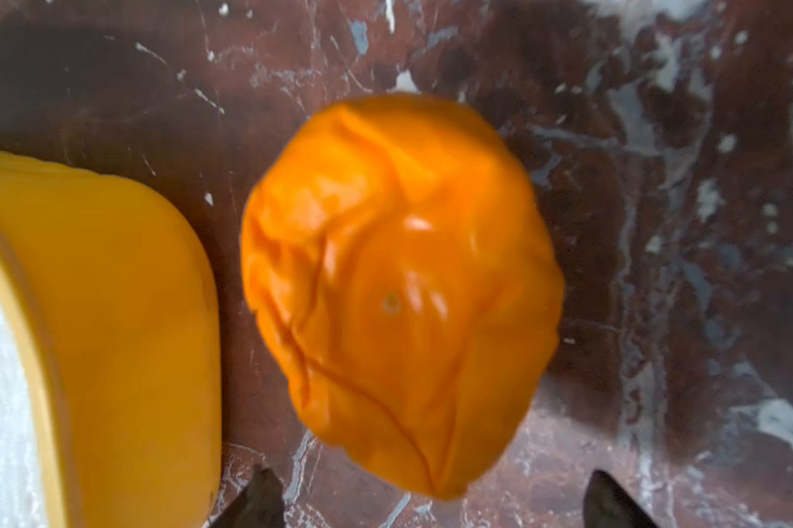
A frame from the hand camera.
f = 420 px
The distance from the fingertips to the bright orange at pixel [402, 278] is 0.050 m.
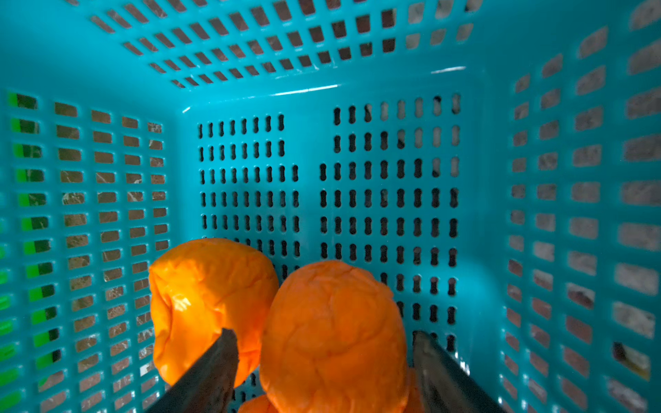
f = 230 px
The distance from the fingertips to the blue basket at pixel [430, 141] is 0.103 m.
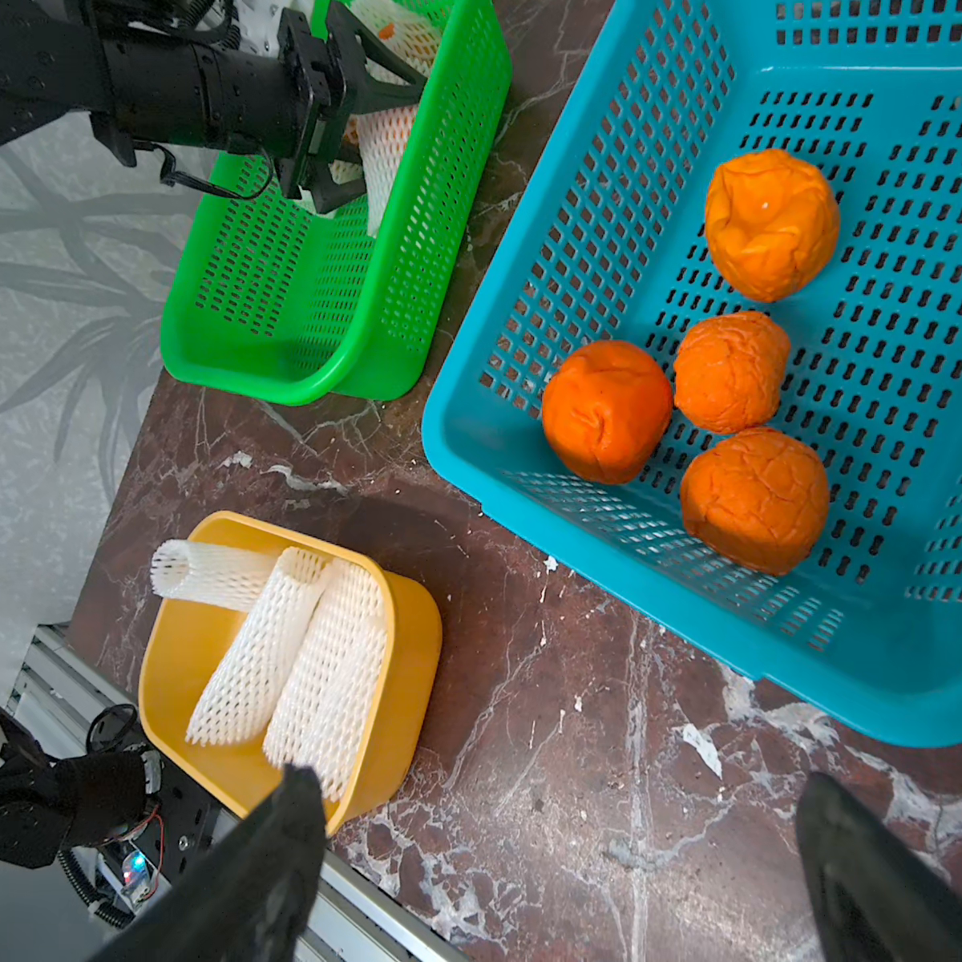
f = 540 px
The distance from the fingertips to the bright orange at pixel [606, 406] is 0.204 m.
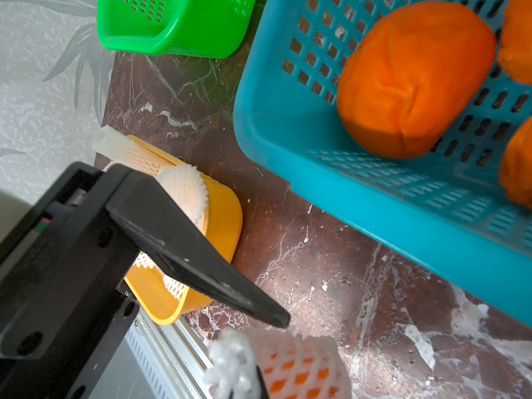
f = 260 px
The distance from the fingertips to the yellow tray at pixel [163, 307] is 0.220 m.
